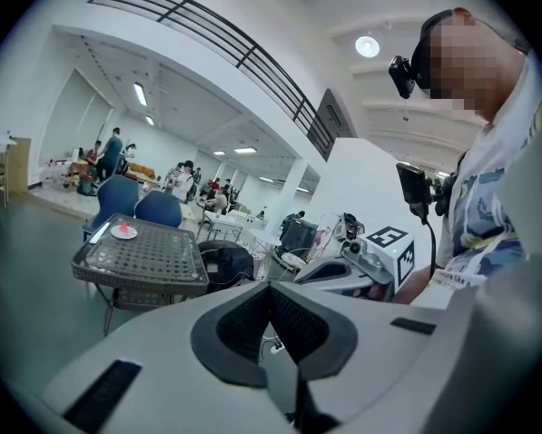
Seen from the camera, the surface at [325, 163] lies at a depth of 366 cm.
From the look of it, the surface at [184, 219] is 184 cm from the camera.
The image puts the surface at [166, 195] at a depth of 112 cm.
In camera coordinates, the surface at [359, 188] has a depth of 305 cm.
Between the surface at [255, 140] and the surface at [258, 223], the one that lies farther from the camera is the surface at [258, 223].
The distance between the lens and the surface at [391, 209] is 259 cm.
Between the surface at [325, 163] and the surface at [166, 195], the distance is 385 cm.
